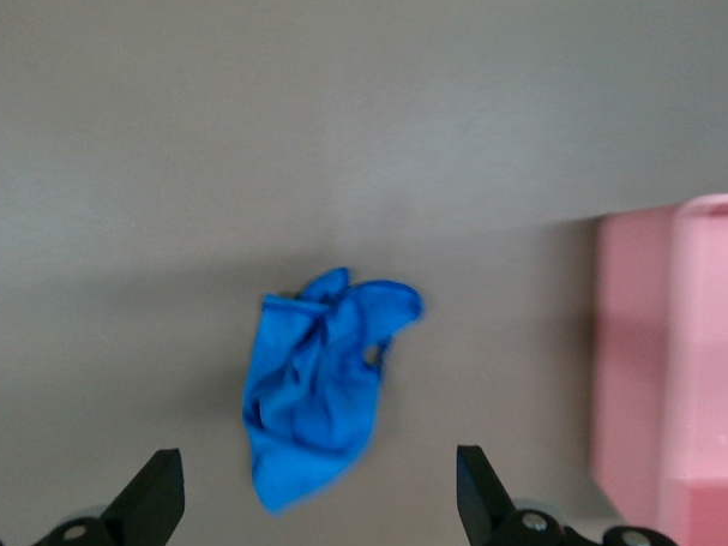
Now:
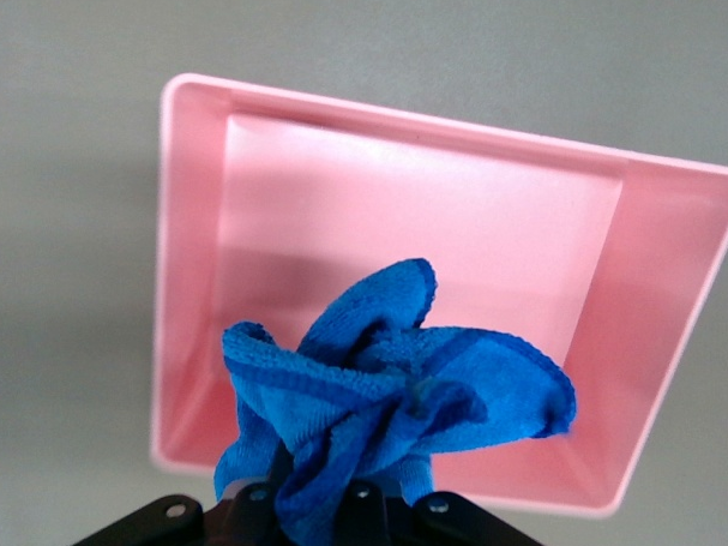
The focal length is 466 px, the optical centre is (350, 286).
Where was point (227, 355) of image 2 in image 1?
moved
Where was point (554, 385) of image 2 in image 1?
moved
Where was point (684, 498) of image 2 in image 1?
out of view
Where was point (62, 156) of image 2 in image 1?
[457, 290]
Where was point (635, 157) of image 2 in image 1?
out of view
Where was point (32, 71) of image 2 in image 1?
[432, 219]
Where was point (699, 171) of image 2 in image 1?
out of view
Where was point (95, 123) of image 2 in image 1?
[487, 254]
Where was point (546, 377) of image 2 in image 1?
moved
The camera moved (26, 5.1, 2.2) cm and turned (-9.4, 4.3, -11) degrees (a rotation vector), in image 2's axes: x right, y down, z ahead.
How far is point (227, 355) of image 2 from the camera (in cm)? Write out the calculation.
Match in image 1: it moved, so can't triangulate
Depth ≈ 12.3 cm
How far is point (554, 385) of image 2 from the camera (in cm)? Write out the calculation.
Match in image 1: it moved, so can't triangulate
Depth ≈ 14.2 cm
